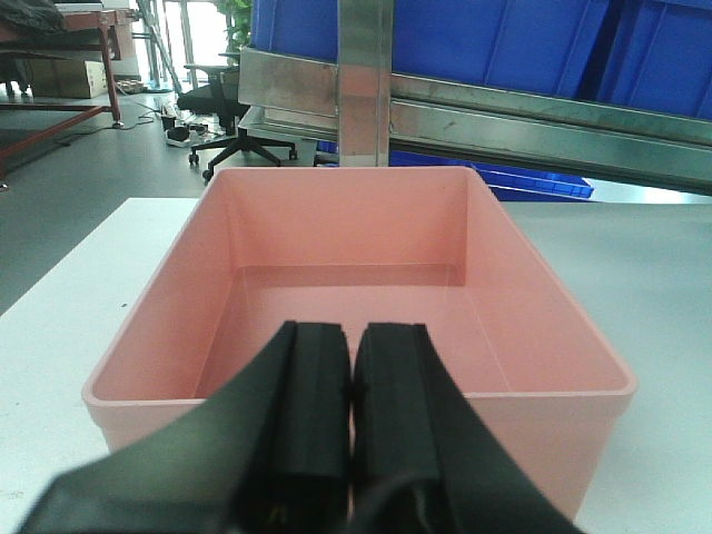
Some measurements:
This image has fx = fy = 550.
d(the pink box at (335, 223), the spot at (348, 433)) = 0.444 m
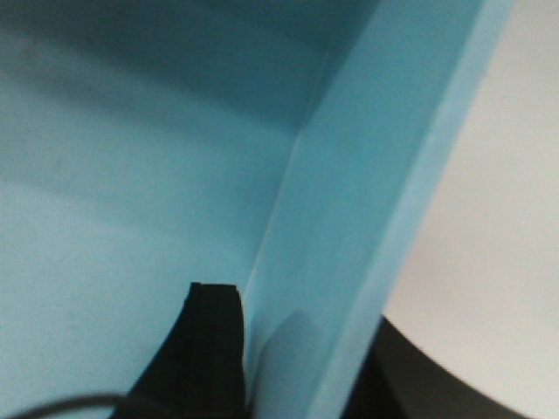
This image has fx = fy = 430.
d(the spot at (100, 97), the blue wall at (367, 192)) = 0.120 m
